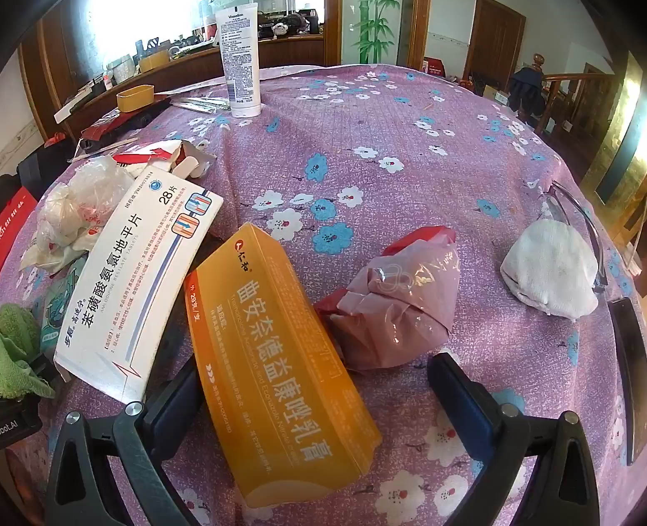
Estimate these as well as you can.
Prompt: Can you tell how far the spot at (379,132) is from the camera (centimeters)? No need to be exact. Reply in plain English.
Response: The spot at (379,132) lies at roughly 25 cm from the camera.

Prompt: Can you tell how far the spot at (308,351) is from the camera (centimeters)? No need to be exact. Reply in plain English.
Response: The spot at (308,351) lies at roughly 8 cm from the camera.

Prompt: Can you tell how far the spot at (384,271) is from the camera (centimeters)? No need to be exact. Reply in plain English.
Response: The spot at (384,271) lies at roughly 10 cm from the camera.

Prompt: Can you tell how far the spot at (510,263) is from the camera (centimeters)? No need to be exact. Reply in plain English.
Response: The spot at (510,263) lies at roughly 13 cm from the camera.

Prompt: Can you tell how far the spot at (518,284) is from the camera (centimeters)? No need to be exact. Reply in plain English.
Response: The spot at (518,284) lies at roughly 12 cm from the camera.

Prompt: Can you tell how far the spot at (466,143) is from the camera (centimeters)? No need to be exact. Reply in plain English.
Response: The spot at (466,143) lies at roughly 25 cm from the camera.

